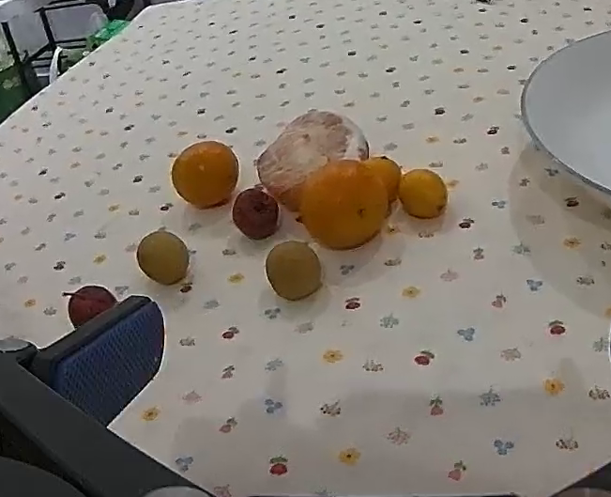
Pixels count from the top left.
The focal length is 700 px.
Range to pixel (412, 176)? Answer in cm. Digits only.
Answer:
35.1
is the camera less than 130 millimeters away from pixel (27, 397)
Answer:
yep
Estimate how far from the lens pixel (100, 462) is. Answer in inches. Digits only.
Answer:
2.7
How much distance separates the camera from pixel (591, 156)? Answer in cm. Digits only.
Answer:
35.0
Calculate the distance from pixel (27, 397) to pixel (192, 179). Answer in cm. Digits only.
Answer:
31.4
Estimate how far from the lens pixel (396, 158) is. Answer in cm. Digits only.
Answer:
40.5
